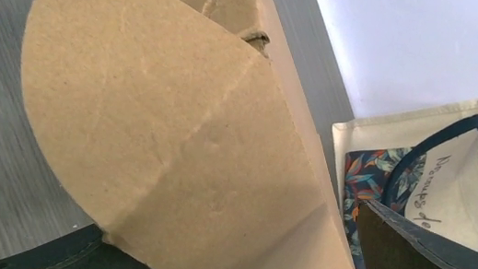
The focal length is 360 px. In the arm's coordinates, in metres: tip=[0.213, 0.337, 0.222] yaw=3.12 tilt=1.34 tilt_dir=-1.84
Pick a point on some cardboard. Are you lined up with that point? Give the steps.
Cardboard: pixel (152, 113)
Going straight down, the gripper lands at: (74, 243)
Gap right in the picture ≈ -0.066 m (measured parallel to the ground, though from here the point appears right of the landing spot)
Gap up in the picture ≈ 0.006 m
Picture right, in the arm's axes = (cos(yaw), sin(yaw)) = (cos(3.12), sin(3.12)) = (-1.000, 0.022)
Picture up, in the arm's axes = (-sin(yaw), cos(yaw)) = (-0.022, -1.000)
Move = gap right × picture right + gap up × picture up = -0.066 × (-1.000, 0.022) + 0.006 × (-0.022, -1.000) = (0.066, -0.007) m
Target = tip + move = (0.213, 0.337) + (0.066, -0.007) = (0.279, 0.330) m
Length of the move = √(0.066² + (-0.007)²) = 0.066 m
Lined up (within 0.02 m)? 0.066 ≥ 0.02, so no
